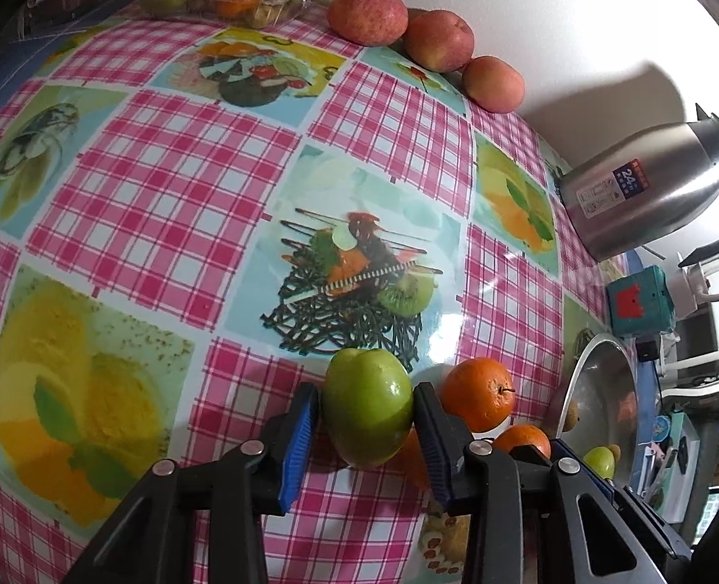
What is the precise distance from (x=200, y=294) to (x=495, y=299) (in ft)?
0.584

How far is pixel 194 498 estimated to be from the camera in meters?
0.059

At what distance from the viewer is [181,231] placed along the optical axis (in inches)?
4.89

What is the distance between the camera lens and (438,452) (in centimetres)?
7.7

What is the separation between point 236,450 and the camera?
0.072 m

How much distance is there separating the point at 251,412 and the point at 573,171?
1.396 ft

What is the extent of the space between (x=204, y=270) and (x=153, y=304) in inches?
1.10

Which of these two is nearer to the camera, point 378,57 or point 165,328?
point 165,328

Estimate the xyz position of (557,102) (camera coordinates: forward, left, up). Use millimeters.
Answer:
(287, -266, 263)

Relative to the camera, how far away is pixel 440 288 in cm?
17.5

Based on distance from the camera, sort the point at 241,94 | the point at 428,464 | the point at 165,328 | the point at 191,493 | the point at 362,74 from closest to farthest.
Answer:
the point at 191,493, the point at 428,464, the point at 165,328, the point at 241,94, the point at 362,74

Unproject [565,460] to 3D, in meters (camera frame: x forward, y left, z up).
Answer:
(0.063, -0.060, -0.048)

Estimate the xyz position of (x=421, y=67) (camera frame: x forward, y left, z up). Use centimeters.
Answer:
(26.2, -6.6, 24.7)

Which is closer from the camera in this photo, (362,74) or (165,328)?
(165,328)

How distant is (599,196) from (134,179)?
1.370ft

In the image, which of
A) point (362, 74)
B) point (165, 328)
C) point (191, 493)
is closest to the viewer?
point (191, 493)

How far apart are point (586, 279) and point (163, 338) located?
0.378 meters

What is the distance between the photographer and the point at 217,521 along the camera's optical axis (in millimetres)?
46

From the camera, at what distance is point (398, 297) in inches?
6.36

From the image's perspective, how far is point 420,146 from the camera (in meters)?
0.204

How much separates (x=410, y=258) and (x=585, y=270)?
0.825ft

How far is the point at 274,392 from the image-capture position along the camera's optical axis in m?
0.123

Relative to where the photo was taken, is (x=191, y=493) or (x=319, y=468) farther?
(x=319, y=468)
